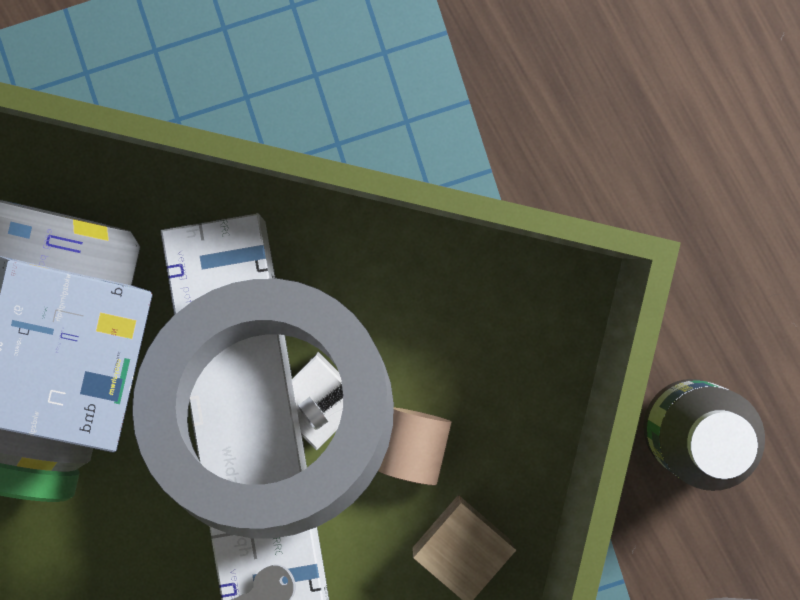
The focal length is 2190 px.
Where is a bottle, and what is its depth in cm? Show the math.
Pixel: (704, 434)
Opposite edges: (681, 479), (726, 389)
Apparent size = √((726 - 681)² + (479 - 389)²) = 101 px
True size ≈ 4.7 cm
Distance from the camera = focal length · true size / apparent size = 2190 · 4.7 / 101 = 101.9 cm
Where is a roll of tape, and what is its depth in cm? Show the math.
Pixel: (228, 327)
Opposite edges: (201, 296), (324, 522)
Apparent size = √((324 - 201)² + (522 - 296)²) = 257 px
True size ≈ 11.7 cm
Distance from the camera = focal length · true size / apparent size = 2190 · 11.7 / 257 = 99.7 cm
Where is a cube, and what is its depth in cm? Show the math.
Pixel: (463, 549)
Opposite edges: (433, 523), (492, 575)
Apparent size = √((492 - 433)² + (575 - 523)²) = 79 px
True size ≈ 3.9 cm
Distance from the camera = focal length · true size / apparent size = 2190 · 3.9 / 79 = 108.1 cm
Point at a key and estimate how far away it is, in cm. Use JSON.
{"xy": [271, 585], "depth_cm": 99.9}
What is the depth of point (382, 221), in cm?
108.2
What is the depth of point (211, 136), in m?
0.963
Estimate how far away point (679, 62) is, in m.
1.088
